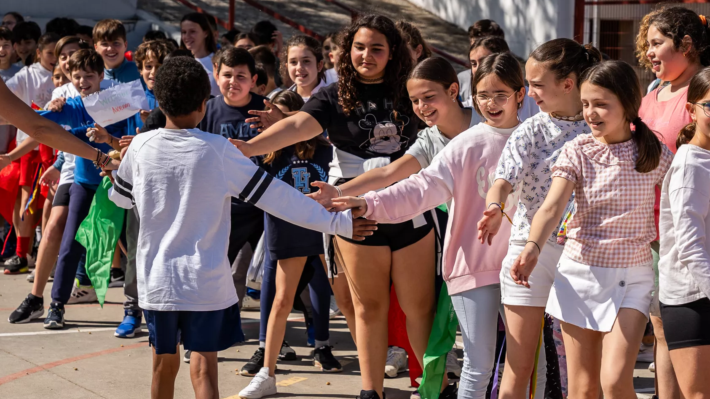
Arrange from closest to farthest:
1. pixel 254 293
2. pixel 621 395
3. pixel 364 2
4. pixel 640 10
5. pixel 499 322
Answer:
pixel 621 395 < pixel 499 322 < pixel 254 293 < pixel 640 10 < pixel 364 2

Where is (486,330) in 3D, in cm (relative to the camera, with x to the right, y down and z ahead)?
(55, 55, 506)

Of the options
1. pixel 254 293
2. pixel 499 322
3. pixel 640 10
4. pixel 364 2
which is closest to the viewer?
pixel 499 322

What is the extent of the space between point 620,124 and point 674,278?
2.01 ft

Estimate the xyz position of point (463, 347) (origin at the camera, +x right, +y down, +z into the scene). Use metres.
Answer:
(0.49, 0.67, 5.46)

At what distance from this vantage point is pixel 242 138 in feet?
23.1

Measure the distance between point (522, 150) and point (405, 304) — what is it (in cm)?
137

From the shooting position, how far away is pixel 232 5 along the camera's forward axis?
17790 mm

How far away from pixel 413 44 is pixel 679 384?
3113 millimetres

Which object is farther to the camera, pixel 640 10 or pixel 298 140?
pixel 640 10

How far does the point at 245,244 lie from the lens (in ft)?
25.5

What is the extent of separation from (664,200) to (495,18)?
54.3 feet

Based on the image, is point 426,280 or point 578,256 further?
point 426,280

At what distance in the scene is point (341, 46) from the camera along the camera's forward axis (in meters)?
6.12

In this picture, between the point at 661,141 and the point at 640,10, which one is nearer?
the point at 661,141

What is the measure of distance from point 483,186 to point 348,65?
129cm

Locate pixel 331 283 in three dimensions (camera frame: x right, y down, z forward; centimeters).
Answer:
(-13, 47, 667)

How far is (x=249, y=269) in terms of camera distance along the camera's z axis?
7889 mm

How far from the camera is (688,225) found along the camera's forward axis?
4.20m

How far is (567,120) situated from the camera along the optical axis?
4.90 meters

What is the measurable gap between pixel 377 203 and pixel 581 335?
1.09m

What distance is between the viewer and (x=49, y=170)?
8954 mm

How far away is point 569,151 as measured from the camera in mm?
4490
